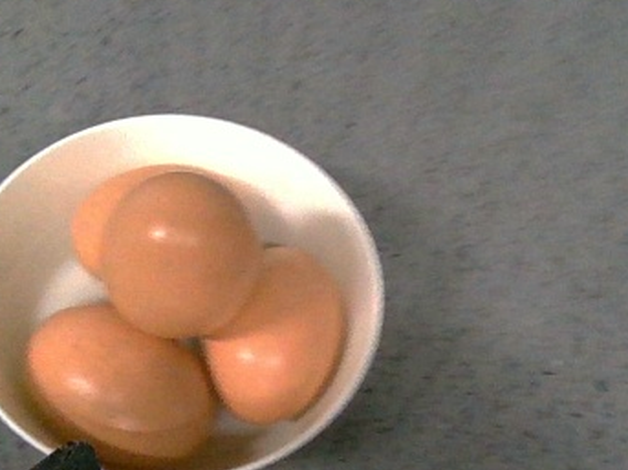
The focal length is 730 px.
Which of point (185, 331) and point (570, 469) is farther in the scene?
point (570, 469)

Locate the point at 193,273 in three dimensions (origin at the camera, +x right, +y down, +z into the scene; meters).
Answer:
(-0.032, 0.010, 0.193)

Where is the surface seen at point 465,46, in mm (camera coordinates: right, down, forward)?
(73, -90, 360)

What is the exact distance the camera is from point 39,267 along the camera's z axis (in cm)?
22.9

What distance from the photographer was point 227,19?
1.128ft

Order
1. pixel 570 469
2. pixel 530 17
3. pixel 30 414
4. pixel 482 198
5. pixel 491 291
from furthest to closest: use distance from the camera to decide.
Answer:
1. pixel 530 17
2. pixel 482 198
3. pixel 491 291
4. pixel 570 469
5. pixel 30 414

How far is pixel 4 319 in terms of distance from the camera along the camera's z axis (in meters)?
0.210

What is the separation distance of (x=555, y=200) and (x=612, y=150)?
0.153 feet

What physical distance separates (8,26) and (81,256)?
0.457ft

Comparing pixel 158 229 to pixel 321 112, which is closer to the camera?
pixel 158 229

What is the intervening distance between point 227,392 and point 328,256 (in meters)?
0.058

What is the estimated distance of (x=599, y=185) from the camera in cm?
32.2

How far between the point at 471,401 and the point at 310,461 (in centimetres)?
6.3

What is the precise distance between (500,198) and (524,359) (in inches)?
2.93

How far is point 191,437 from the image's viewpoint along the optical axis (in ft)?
0.652

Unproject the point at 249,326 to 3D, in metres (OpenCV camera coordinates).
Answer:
(-0.019, 0.027, 0.213)

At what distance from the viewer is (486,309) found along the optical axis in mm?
276

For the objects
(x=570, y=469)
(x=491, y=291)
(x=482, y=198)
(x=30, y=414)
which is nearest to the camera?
(x=30, y=414)

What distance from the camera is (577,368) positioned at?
0.878ft

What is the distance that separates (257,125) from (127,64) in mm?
62

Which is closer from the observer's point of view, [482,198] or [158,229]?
[158,229]

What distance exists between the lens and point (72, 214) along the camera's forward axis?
0.780ft

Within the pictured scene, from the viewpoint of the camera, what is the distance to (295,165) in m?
0.242
